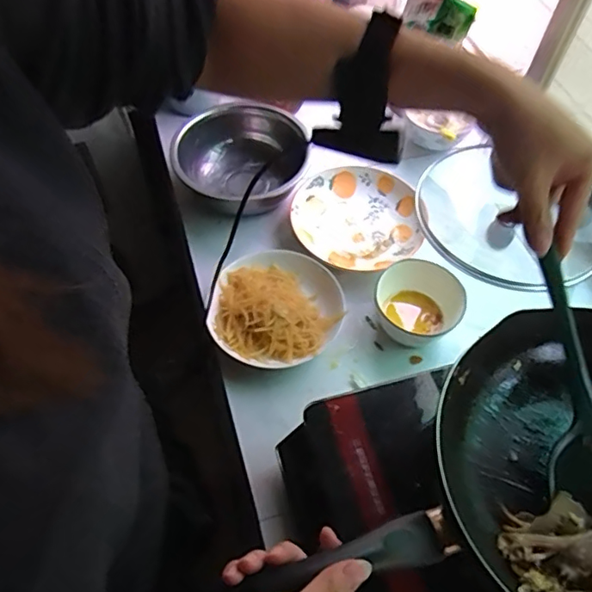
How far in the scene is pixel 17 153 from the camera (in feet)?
0.886

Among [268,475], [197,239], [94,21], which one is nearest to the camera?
[94,21]

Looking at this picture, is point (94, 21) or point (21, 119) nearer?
point (21, 119)

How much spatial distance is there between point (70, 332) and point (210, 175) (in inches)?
25.27

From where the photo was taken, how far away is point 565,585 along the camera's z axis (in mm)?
416

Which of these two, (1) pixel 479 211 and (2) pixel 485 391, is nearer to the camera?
(2) pixel 485 391

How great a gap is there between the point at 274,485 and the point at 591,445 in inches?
13.37

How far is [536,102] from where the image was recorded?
0.362 metres

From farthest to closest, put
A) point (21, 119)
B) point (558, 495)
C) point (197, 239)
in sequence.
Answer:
point (197, 239) → point (558, 495) → point (21, 119)

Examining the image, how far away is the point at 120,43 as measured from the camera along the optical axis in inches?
12.55

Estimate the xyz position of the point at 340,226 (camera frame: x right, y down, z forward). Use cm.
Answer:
(6.8, -10.7, 83.2)

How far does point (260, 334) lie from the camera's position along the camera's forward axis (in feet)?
2.286

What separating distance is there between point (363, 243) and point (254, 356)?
0.822ft

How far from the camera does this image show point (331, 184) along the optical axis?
846 mm

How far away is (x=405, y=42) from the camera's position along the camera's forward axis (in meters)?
0.369

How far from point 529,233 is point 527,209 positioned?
0.018 meters

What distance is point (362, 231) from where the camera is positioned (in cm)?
82.1

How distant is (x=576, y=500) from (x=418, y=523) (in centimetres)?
13.5

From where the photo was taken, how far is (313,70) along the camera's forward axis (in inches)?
15.06

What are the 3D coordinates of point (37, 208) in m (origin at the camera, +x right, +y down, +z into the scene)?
(-0.124, -0.042, 0.258)

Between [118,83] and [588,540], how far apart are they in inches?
18.54

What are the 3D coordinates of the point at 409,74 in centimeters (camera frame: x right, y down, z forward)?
(8.0, -15.7, 38.3)

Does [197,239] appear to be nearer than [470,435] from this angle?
No
